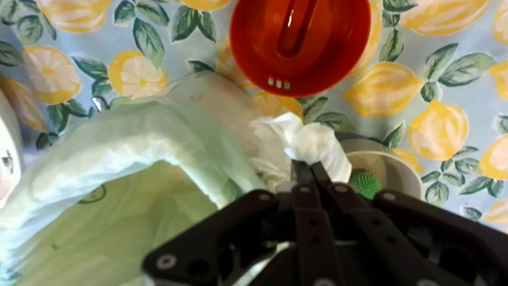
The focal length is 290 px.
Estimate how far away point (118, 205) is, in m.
0.376
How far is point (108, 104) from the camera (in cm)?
39.2
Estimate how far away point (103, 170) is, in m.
0.173
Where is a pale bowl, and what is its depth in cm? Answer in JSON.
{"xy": [410, 179], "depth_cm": 35.1}
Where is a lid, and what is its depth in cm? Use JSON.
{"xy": [329, 43], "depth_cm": 30.9}
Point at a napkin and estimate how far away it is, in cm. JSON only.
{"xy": [315, 145], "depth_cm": 16.3}
